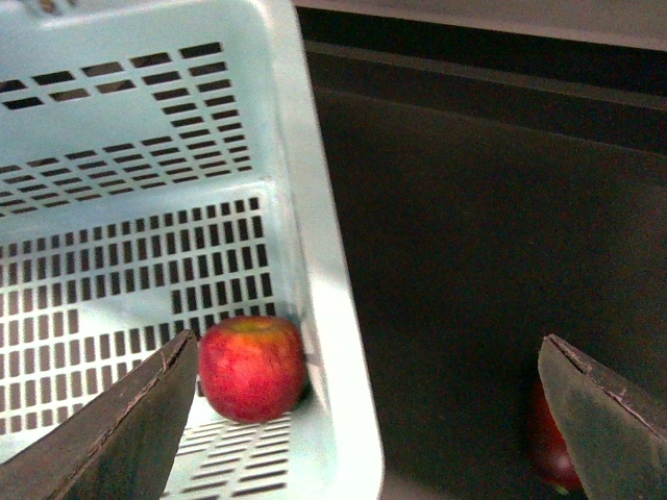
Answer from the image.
sideways + vertical offset from gripper axis to the apple located at 251,354
Give it in centimetres.

6.3cm left and 12.7cm down

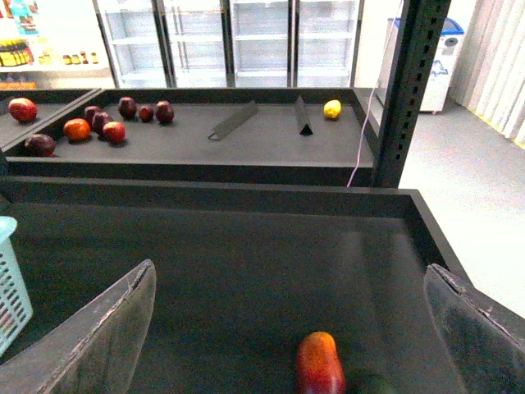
sideways + vertical offset from gripper axis to the elongated red fruit located at 320,368
Give it in centimetres.

7.0cm right and 35.0cm down

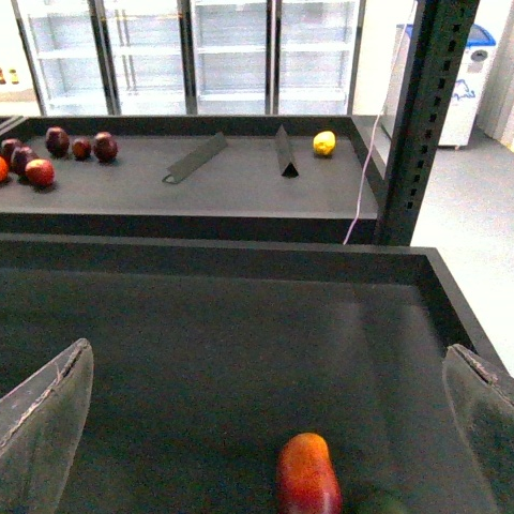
sideways + vertical offset from gripper axis to the elongated red fruit located at 307,479
Give it in centimetres.

7.0cm right and 34.9cm down

